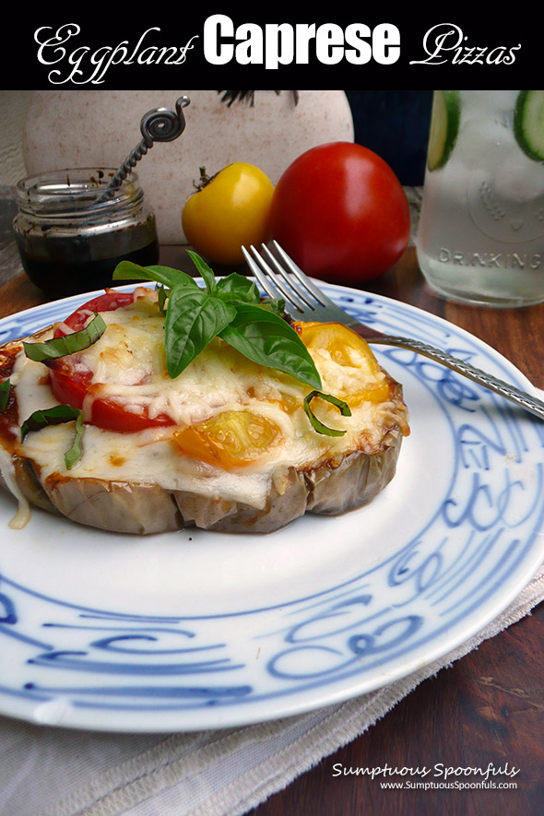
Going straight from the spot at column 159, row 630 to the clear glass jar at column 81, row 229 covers 24.7 cm.
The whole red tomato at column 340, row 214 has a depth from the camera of 54.5 cm.
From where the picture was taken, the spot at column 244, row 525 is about 35.9 cm away.
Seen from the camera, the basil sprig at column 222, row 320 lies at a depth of 37.7 cm.
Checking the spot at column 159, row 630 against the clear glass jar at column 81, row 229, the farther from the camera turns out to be the clear glass jar at column 81, row 229.
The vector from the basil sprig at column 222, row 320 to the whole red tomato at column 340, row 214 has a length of 18.9 cm.
